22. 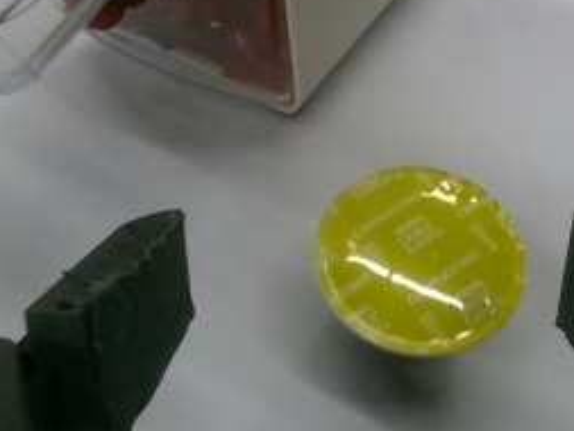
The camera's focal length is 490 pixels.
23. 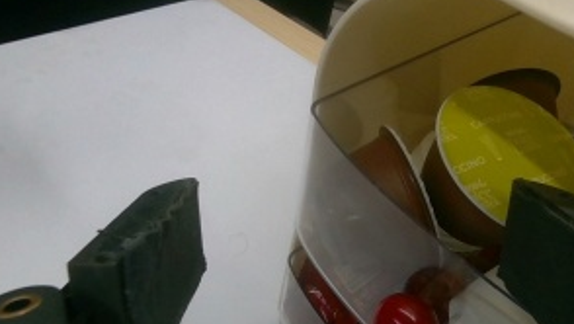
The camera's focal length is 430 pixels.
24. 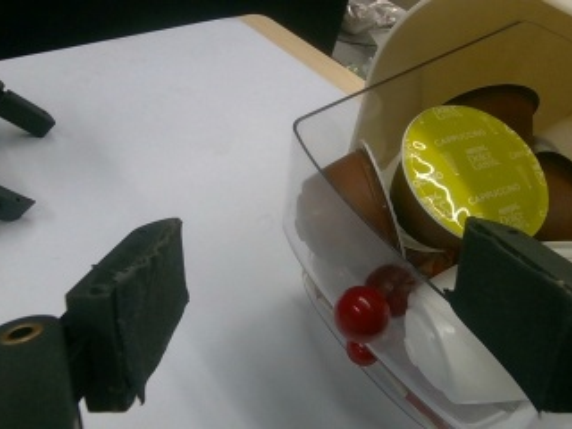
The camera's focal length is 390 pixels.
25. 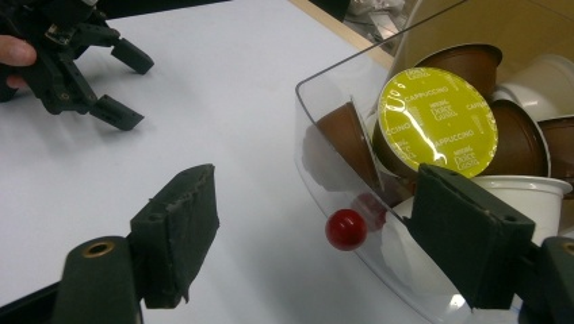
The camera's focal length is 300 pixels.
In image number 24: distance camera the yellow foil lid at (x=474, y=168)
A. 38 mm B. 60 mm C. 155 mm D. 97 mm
C
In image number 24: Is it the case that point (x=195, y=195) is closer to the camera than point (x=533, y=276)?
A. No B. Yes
A
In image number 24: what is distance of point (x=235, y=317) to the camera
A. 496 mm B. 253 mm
B
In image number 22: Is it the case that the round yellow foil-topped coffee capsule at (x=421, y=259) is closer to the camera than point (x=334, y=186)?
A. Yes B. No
A
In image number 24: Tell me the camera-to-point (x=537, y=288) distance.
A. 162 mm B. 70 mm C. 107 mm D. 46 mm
B
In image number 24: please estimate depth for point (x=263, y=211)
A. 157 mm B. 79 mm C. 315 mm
C
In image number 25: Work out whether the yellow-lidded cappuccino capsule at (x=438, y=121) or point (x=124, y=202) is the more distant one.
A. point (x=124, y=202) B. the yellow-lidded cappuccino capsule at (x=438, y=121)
A
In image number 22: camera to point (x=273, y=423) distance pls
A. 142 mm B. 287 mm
A
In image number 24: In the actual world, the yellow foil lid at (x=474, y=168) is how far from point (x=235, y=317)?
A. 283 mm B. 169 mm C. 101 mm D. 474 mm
B
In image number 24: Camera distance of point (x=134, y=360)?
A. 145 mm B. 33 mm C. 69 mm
C
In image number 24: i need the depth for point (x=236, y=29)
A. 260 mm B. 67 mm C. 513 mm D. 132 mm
C
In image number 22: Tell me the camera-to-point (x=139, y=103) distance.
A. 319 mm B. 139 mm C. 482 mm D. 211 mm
D
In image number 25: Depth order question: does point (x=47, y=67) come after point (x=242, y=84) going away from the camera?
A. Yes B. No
B
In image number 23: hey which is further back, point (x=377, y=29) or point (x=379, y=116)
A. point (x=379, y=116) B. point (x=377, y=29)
A
